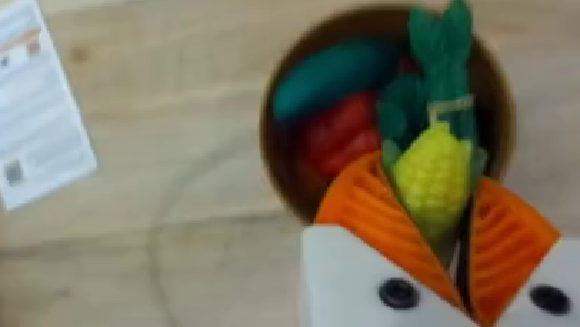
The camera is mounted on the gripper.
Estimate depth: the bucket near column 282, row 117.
32.8 cm
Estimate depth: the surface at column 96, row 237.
44.0 cm
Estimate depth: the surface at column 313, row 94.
32.8 cm
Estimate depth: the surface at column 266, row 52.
43.8 cm
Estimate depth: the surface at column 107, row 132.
46.2 cm
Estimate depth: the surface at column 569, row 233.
36.5 cm
